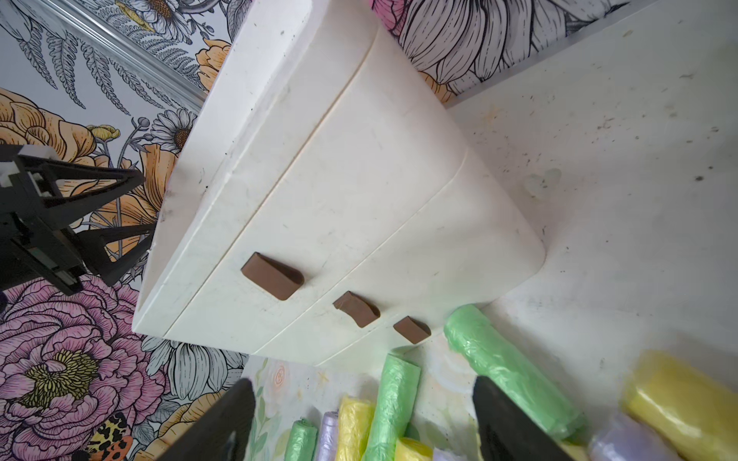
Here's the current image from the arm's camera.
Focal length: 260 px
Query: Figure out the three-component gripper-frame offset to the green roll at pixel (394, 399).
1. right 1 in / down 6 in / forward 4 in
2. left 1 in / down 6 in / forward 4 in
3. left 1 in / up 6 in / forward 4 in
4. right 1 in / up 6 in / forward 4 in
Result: 1
